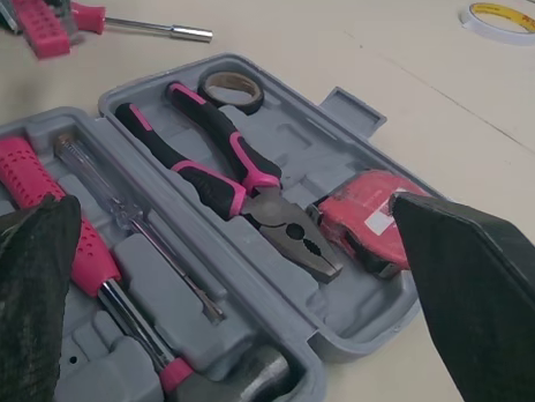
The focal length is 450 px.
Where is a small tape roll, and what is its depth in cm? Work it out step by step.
Position in the image: (221, 81)
Edge pixels: (200, 82), (263, 98)
Apparent size = √((263 - 200)² + (98 - 82)²) = 65 px
Real size ≈ 4.4 cm
Distance from the camera = focal length × real size / apparent size = 450 × 4.4 / 65 = 30.5 cm
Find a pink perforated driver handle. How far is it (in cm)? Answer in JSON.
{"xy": [12, 158], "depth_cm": 22.6}
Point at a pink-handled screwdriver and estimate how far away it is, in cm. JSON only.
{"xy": [90, 20], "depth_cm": 35.8}
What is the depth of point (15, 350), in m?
0.063
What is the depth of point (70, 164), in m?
0.244
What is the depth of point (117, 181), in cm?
23.4
